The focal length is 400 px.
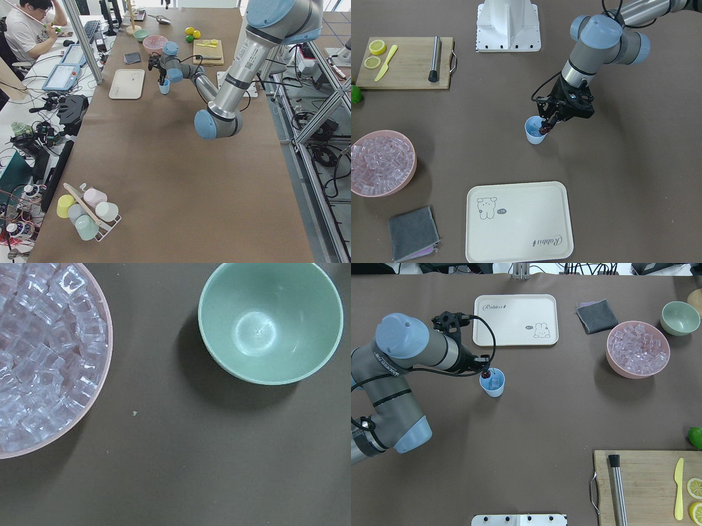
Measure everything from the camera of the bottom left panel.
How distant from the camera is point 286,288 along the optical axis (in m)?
0.412

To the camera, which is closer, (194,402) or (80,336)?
(80,336)

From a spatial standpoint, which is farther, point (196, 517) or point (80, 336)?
point (196, 517)

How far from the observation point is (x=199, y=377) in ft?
1.392

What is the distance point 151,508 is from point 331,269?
32.1 cm

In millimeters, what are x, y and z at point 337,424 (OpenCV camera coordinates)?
(165, 31, 420)

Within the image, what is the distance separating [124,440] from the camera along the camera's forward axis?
411 mm

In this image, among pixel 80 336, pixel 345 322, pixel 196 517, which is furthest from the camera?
pixel 345 322

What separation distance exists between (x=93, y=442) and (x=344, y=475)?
257 millimetres

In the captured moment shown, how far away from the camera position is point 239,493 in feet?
1.331

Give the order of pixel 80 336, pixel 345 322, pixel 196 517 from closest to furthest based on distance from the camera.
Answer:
pixel 80 336, pixel 196 517, pixel 345 322

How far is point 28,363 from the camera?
377mm

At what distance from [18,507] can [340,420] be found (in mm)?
341

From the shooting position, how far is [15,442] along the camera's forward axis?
12.66 inches

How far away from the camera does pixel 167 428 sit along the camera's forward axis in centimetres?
41.4

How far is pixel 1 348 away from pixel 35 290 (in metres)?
0.067

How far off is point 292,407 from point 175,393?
121 mm

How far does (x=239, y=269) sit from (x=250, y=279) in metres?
0.019

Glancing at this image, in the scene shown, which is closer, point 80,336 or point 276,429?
point 80,336

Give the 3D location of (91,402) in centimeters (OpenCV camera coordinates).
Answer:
(-6.9, 0.6, 32.2)

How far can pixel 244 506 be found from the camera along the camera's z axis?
0.404 m

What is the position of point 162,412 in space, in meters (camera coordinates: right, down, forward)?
(-0.014, 0.018, 0.417)

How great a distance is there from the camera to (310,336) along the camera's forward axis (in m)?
0.402
